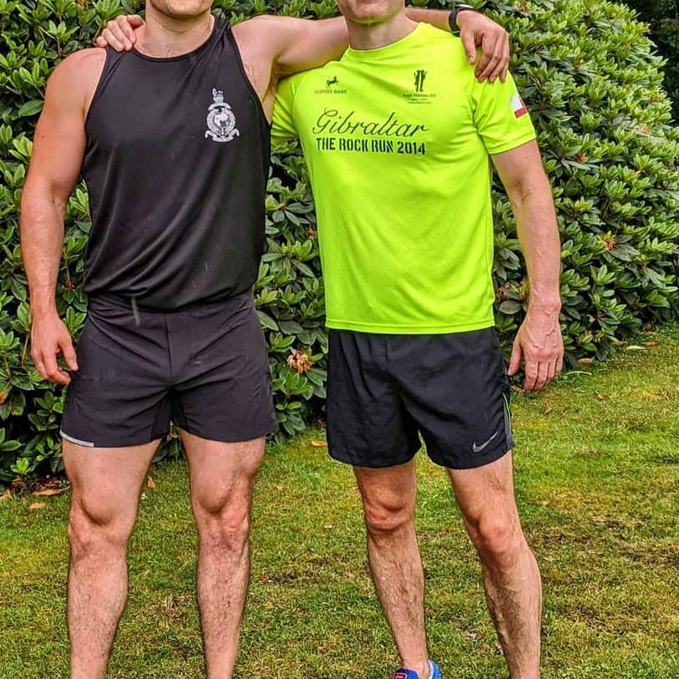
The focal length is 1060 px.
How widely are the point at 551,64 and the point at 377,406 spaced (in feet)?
14.5

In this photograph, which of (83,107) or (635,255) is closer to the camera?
(83,107)

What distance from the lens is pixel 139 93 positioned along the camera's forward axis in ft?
9.59

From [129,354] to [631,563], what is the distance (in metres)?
2.32

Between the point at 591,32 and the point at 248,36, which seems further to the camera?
the point at 591,32

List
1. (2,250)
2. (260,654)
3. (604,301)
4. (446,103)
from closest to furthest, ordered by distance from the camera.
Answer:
1. (446,103)
2. (260,654)
3. (2,250)
4. (604,301)

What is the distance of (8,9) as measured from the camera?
4.92 meters

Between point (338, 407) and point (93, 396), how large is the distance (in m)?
0.71

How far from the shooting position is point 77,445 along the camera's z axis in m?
3.01

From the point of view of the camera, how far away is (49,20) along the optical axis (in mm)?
5095

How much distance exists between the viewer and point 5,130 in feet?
16.0

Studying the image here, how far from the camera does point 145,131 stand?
2896 mm

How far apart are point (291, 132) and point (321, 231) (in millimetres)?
379

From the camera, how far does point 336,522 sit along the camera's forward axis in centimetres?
475

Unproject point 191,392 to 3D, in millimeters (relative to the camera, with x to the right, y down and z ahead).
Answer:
(-432, 154, 3073)

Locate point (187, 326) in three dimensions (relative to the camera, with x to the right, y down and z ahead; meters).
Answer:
(-0.44, -0.04, 3.03)

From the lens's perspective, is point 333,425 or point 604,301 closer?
point 333,425

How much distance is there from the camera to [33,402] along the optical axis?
5.06 meters

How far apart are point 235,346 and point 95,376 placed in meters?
0.41

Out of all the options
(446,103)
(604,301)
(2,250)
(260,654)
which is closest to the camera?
(446,103)

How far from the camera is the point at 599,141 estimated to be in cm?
677

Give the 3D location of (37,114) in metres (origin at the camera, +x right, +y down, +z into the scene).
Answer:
(-1.45, -1.08, 5.02)

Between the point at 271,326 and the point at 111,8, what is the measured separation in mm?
1769
